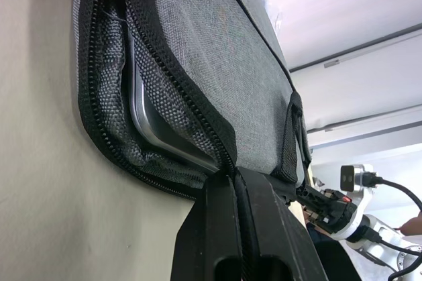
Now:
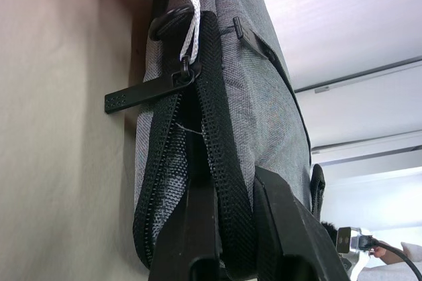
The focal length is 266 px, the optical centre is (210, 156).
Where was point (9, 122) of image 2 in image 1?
out of view
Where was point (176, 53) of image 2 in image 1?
out of view
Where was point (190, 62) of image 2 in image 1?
out of view
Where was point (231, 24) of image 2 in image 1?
out of view
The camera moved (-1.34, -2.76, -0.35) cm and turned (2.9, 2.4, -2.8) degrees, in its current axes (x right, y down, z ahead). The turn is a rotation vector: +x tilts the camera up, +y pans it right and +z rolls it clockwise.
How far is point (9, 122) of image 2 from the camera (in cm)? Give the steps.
In image 1: out of view, so can't triangulate
Estimated depth ≈ 7.1 cm
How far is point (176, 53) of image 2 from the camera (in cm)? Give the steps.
In image 1: out of view, so can't triangulate
Estimated depth ≈ 9.9 cm
